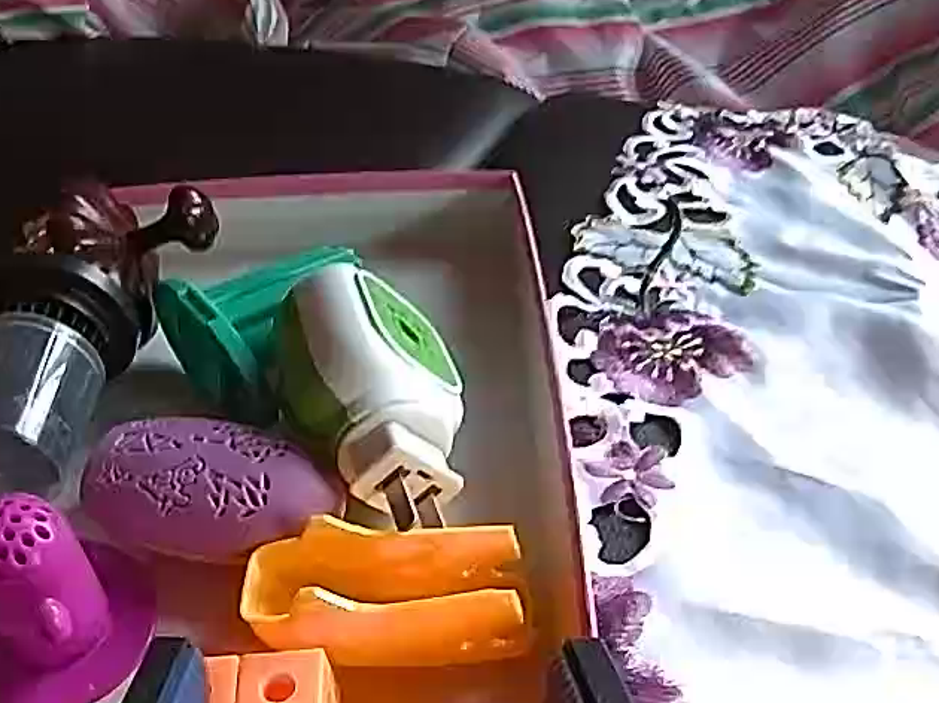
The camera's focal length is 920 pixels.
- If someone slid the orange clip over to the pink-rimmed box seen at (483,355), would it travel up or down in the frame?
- Up
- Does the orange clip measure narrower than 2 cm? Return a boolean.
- False
